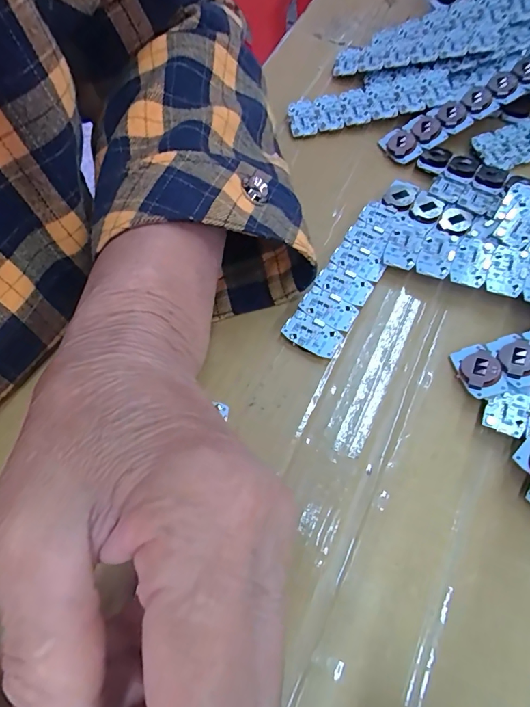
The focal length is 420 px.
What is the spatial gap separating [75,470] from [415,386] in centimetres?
16.6

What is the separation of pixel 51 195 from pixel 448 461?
0.215 m

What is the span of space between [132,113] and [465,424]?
21.4 cm

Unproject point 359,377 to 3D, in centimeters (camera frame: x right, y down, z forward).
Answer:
(4.9, 1.2, 21.6)

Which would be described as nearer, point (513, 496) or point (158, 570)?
point (158, 570)

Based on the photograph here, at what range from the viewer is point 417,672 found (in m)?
0.163

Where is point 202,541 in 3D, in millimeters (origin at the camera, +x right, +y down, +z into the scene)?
(-13, 39, 87)

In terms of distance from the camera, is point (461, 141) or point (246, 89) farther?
point (461, 141)

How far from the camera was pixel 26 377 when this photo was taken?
8.41 inches

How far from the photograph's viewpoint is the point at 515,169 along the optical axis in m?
0.268

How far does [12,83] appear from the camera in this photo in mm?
154

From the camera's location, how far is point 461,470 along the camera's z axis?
7.70 inches

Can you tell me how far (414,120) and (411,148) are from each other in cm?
2.3

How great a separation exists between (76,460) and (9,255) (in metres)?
0.126

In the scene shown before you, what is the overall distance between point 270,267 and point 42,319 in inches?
4.78

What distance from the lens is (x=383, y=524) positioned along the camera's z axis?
18.6cm

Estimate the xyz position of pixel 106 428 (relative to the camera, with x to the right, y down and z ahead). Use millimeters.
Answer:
(-40, 19, 107)

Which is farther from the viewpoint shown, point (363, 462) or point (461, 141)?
point (461, 141)

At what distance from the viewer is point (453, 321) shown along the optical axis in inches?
9.00

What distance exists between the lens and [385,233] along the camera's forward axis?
0.803ft

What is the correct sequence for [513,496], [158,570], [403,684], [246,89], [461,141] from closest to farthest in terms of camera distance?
[158,570], [403,684], [513,496], [246,89], [461,141]

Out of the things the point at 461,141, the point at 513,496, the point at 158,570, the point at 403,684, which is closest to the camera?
the point at 158,570

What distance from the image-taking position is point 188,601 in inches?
3.37
